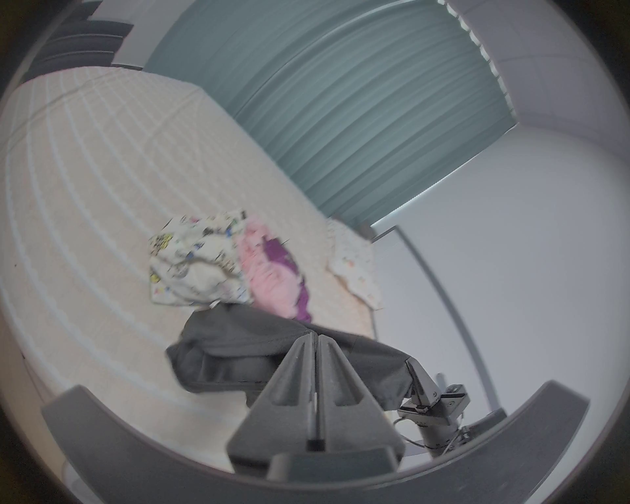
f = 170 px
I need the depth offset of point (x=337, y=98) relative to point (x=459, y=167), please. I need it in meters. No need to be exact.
-0.2

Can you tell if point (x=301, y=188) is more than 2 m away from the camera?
No

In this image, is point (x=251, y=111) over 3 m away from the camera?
No

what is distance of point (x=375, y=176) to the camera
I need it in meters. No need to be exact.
1.5

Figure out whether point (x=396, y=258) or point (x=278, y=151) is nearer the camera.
point (x=396, y=258)

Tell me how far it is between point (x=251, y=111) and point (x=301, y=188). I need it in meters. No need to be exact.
0.9

